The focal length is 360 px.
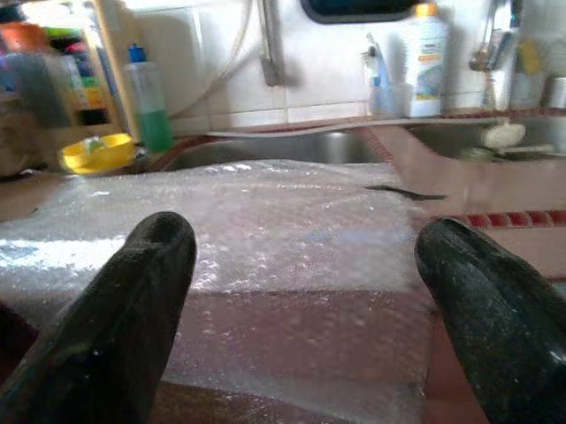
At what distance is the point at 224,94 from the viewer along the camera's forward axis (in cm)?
80.4

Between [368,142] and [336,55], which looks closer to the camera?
[368,142]

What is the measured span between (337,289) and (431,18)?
1.993ft

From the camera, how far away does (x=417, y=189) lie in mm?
412

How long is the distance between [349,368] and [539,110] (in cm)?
68.7

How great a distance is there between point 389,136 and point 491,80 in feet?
0.947

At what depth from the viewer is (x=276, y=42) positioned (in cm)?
75.5

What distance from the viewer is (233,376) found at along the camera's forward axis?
42.5cm

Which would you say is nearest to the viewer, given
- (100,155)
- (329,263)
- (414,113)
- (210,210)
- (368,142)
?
(329,263)

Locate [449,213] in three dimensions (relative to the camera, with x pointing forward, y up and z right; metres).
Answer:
(0.350, -0.003, 0.159)

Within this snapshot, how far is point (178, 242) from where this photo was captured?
0.287 feet

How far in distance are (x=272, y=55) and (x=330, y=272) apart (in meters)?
0.583

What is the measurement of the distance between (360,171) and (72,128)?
1.862 ft

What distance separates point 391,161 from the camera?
20.25 inches

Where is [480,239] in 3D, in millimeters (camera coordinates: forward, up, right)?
(84, -7, 45)

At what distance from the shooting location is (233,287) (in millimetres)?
344

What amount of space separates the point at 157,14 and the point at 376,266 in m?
0.711

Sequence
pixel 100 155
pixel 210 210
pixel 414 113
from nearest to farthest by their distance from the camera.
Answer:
1. pixel 210 210
2. pixel 100 155
3. pixel 414 113

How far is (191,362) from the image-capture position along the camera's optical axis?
0.428 metres

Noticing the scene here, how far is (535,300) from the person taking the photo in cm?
6.5

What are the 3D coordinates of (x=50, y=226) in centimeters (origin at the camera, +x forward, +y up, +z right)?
(38.2, -1.8, -25.5)

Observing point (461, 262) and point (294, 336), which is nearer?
point (461, 262)

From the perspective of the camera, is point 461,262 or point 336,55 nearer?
point 461,262
